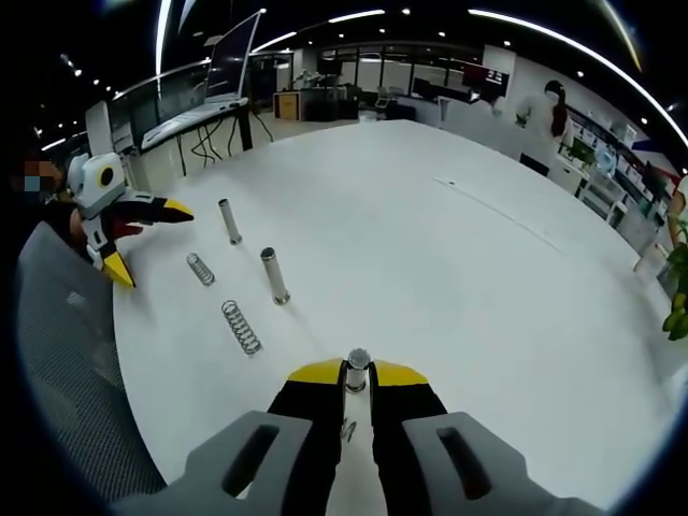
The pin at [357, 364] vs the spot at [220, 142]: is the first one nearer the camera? Yes.
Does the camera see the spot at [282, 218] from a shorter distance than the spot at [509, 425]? No.
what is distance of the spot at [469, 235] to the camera 28.7 centimetres.
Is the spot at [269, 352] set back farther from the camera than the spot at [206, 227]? No.
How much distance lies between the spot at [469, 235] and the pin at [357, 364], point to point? 25.2 centimetres.
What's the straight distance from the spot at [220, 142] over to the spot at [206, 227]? 374.8 centimetres.
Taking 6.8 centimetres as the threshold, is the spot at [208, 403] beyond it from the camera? Yes.
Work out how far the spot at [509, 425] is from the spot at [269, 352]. 21.1 centimetres.
